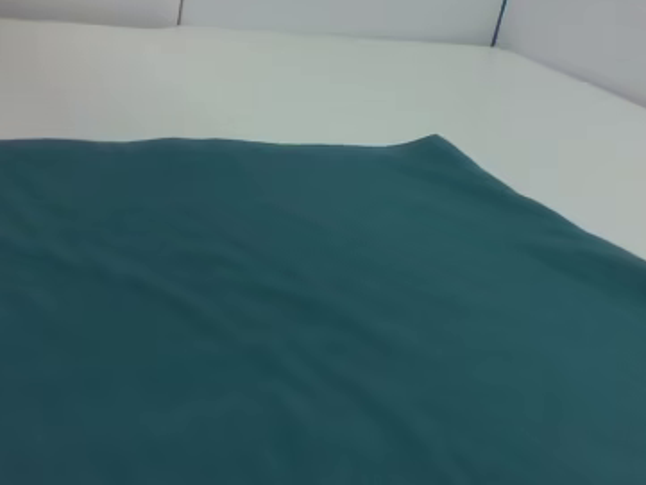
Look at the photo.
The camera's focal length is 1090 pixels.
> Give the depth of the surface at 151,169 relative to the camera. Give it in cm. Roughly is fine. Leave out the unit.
62
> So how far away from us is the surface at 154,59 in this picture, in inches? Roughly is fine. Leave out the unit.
34
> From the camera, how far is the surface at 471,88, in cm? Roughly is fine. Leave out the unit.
98
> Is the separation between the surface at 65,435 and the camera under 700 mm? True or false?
true
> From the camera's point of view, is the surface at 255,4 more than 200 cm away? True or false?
false
